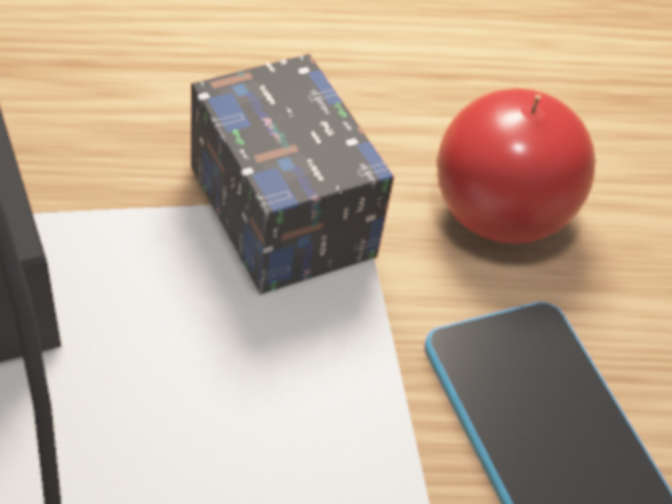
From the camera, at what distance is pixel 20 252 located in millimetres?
441

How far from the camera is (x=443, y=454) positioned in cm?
47.8

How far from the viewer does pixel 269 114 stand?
0.52 meters

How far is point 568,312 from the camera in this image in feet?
1.76

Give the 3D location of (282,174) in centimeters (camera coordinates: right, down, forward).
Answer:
(-2.4, -3.5, 49.3)

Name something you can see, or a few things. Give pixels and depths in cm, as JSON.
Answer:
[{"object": "phone", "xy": [567, 464], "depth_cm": 47.2}, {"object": "box", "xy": [288, 171], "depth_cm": 49.5}]

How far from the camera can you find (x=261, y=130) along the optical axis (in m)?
0.51

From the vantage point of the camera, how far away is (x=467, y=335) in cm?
51.1

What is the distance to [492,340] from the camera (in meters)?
0.51

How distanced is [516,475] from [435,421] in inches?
1.74

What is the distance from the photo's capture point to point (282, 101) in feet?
1.72

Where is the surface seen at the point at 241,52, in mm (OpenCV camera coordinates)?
(-55, -116, 636)
